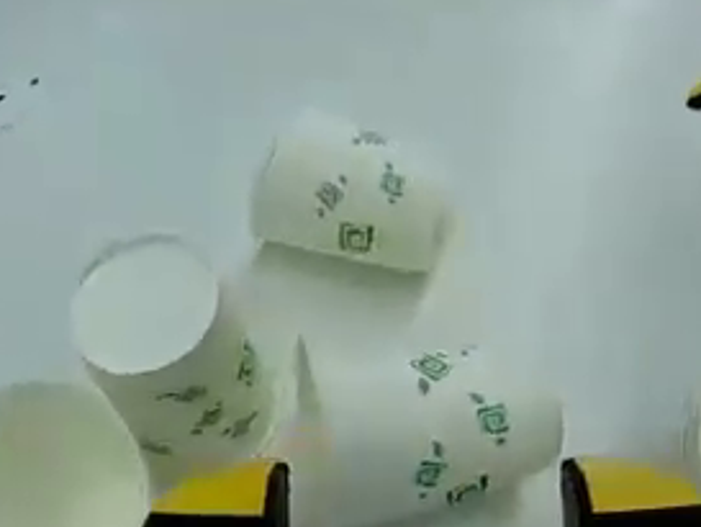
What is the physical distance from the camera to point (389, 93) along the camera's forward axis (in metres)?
0.37

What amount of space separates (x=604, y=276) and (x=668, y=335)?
0.05 metres

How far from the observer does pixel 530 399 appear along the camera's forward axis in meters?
0.17

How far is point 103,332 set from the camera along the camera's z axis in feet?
0.51

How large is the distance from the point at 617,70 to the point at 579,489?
0.40m

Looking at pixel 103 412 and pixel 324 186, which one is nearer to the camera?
pixel 103 412

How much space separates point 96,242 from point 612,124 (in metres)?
0.35

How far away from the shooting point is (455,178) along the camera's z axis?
1.031 feet

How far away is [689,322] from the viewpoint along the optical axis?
25.2cm

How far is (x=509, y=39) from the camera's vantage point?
1.365 feet

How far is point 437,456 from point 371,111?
0.25 m

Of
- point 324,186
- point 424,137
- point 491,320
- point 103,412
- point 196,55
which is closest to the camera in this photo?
point 103,412

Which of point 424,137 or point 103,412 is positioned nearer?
point 103,412

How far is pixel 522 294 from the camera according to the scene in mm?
266

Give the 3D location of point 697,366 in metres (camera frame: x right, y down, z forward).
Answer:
(0.175, 0.058, 0.236)

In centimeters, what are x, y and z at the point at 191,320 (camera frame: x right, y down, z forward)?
(-4.8, 1.7, 15.9)

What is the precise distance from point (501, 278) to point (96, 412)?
0.20 metres

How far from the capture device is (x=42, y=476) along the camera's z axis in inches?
5.07

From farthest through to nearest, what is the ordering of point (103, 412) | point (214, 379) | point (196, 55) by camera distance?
point (196, 55), point (214, 379), point (103, 412)

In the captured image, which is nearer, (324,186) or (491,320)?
(324,186)

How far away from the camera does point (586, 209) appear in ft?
0.99

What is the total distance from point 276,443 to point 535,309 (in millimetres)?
140

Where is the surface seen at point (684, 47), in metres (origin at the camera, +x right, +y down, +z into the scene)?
(0.326, -0.209, 0.432)
